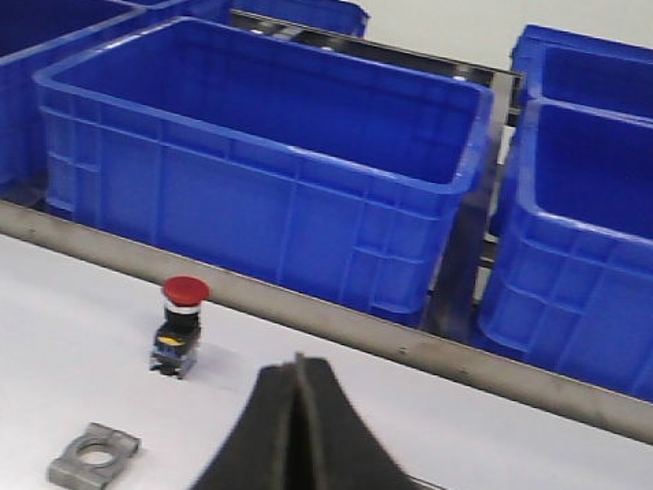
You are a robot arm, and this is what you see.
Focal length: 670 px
how far past the surface at (133, 322) is the surface at (15, 221), depth-wise
[centimetres]
Around 9.6 centimeters deeper.
Tell me: the surface at (641, 470) or the surface at (123, 251), which is nearer the camera?
It looks like the surface at (641, 470) is nearer.
Checking: how far is the surface at (635, 351) from my camera right now? [centimetres]
59.6 centimeters.
Compute the depth of the surface at (432, 487) in camera coordinates. [centimetres]
Depth: 48.8 centimeters.
Estimate depth: the surface at (559, 380). [centimetres]
I'd say 61.7 centimeters.
